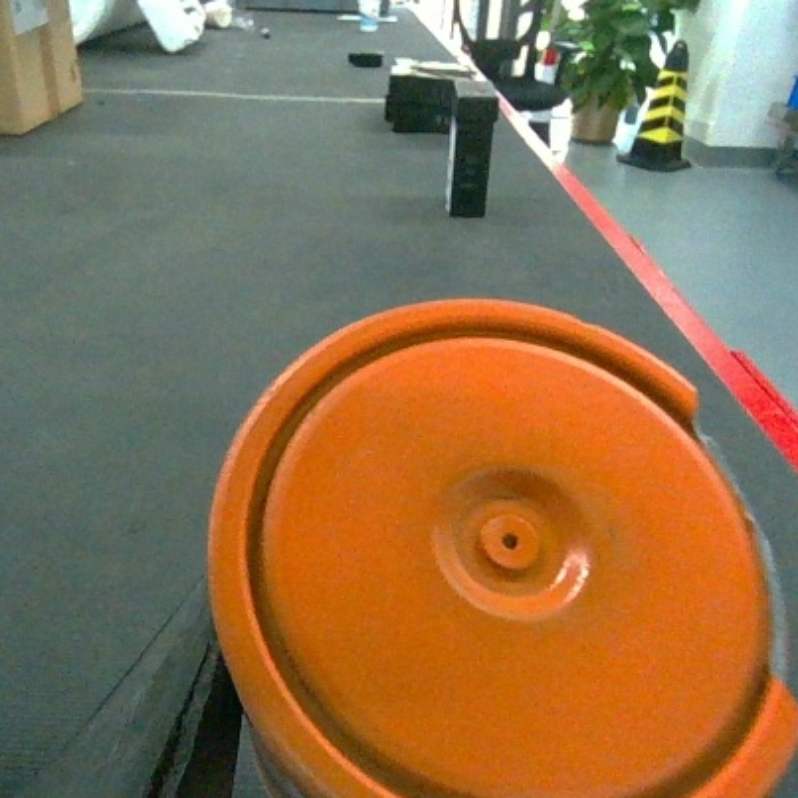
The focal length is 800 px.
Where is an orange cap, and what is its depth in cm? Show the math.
Pixel: (492, 597)
Opposite edges: (227, 660), (754, 530)
Size in pixels = √((754 − 227)² + (660 − 530)²) = 543 px
True size ≈ 4.5 cm
Depth = focal length × true size / size in pixels = 800 × 4.5 / 543 = 6.6 cm
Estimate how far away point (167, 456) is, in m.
0.492
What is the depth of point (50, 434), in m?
0.511
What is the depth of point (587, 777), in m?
0.062
